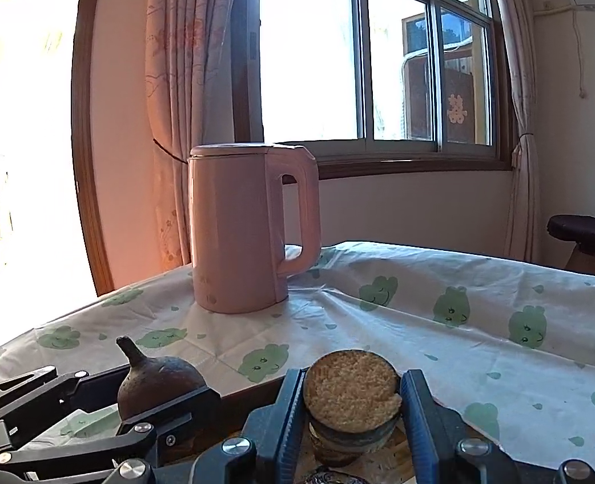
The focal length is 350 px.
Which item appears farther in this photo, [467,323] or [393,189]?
[393,189]

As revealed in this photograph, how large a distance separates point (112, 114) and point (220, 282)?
81.3 centimetres

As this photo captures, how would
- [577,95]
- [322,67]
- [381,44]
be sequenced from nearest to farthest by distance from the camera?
1. [322,67]
2. [381,44]
3. [577,95]

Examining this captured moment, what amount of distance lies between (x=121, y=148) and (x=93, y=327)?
29.11 inches

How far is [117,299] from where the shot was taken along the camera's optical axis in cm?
46.4

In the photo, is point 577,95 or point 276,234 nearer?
point 276,234

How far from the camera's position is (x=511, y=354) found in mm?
289

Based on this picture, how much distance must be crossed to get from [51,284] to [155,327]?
81.7 cm

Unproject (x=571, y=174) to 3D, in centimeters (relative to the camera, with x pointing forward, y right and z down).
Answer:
(181.8, 181.7, -53.9)

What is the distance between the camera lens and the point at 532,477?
5.3 centimetres

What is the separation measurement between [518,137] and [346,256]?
6.814ft

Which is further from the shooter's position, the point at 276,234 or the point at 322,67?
the point at 322,67

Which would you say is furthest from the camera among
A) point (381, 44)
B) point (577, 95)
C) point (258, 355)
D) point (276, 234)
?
point (577, 95)

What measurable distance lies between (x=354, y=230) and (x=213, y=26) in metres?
0.982

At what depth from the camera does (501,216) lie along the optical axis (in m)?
2.009

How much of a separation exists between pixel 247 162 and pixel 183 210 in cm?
65.2

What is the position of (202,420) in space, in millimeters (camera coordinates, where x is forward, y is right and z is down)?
(143, -47, 80)

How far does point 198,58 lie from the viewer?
3.023 feet

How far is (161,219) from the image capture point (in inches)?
40.42

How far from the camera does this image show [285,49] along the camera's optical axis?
1269 millimetres

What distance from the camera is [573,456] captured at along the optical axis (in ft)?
0.503

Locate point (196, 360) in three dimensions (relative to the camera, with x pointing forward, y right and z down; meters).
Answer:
(0.345, -0.109, 0.120)

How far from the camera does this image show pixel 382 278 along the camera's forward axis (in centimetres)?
43.8
